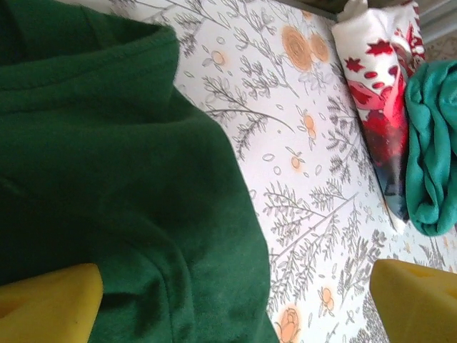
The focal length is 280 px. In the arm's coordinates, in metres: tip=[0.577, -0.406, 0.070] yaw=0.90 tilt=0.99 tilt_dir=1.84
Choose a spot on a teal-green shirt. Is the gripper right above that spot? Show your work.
Teal-green shirt: pixel (431, 157)
Spot straight below the gripper: (194, 271)
Offset right in the picture ≈ 0.230 m
Offset up in the picture ≈ 0.088 m
Picture right, in the arm's axes = (cos(yaw), sin(yaw)) = (cos(0.90), sin(0.90)) = (0.622, 0.783)
Picture up, in the arm's axes = (-sin(yaw), cos(yaw)) = (-0.783, 0.622)
Move = offset right × picture right + offset up × picture up = 0.230 × (0.622, 0.783) + 0.088 × (-0.783, 0.622) = (0.074, 0.235) m
Goal = tip + move = (0.577, -0.406) + (0.074, 0.235) = (0.651, -0.171) m
Distance to move = √(0.074² + 0.235²) = 0.246 m
Lined up (within 0.02 m)? 0.246 ≥ 0.02, so no
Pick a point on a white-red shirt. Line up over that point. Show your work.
White-red shirt: pixel (378, 107)
Spot straight below the gripper: (194, 271)
Offset right in the picture ≈ 0.189 m
Offset up in the picture ≈ 0.135 m
Picture right, in the arm's axes = (cos(yaw), sin(yaw)) = (cos(0.90), sin(0.90)) = (0.622, 0.783)
Picture up, in the arm's axes = (-sin(yaw), cos(yaw)) = (-0.783, 0.622)
Move = offset right × picture right + offset up × picture up = 0.189 × (0.622, 0.783) + 0.135 × (-0.783, 0.622) = (0.012, 0.232) m
Goal = tip + move = (0.577, -0.406) + (0.012, 0.232) = (0.589, -0.174) m
Distance to move = √(0.012² + 0.232²) = 0.232 m
Lined up to begin with (within 0.02 m)? 0.232 ≥ 0.02, so no
